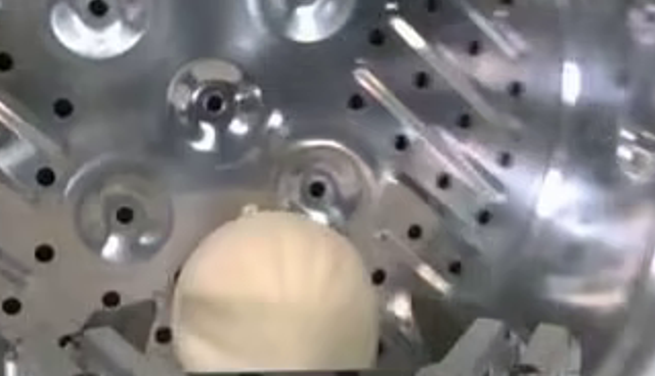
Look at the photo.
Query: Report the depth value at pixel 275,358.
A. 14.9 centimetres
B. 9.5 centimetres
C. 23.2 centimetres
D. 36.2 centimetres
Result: C. 23.2 centimetres
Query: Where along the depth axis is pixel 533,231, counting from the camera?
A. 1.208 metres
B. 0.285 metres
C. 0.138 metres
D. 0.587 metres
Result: B. 0.285 metres
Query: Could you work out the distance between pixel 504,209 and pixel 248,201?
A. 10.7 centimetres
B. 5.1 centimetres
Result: A. 10.7 centimetres
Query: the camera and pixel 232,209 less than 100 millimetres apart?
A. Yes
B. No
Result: B. No
